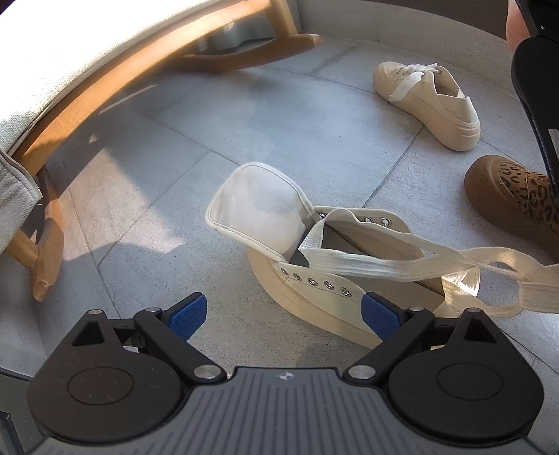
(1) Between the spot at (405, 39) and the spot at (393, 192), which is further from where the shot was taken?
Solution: the spot at (405, 39)
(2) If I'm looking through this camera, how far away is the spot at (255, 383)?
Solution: 0.054 meters
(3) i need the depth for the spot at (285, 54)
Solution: 0.485 meters
